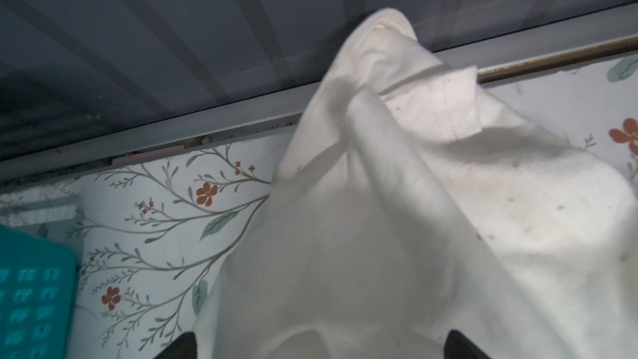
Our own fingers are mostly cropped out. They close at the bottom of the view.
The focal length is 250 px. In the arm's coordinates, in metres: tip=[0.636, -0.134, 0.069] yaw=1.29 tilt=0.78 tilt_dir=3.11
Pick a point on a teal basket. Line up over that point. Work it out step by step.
Teal basket: pixel (25, 326)
Where the gripper would land: (335, 328)
Gap right in the image ~ -0.175 m
Gap up in the image ~ 0.001 m
Image right, in the arm's axes = (cos(yaw), sin(yaw)) = (cos(1.29), sin(1.29)) = (0.277, 0.961)
Image up, in the arm's axes = (-sin(yaw), cos(yaw)) = (-0.961, 0.277)
Move = gap right * image right + gap up * image up = -0.175 * (0.277, 0.961) + 0.001 * (-0.961, 0.277) = (-0.049, -0.168) m
New position = tip + move = (0.636, -0.134) + (-0.049, -0.168) = (0.587, -0.302) m
Distance to move = sqrt((-0.049)**2 + (-0.168)**2) = 0.175 m
Lined up to begin with (within 0.02 m)? 0.175 >= 0.02, so no
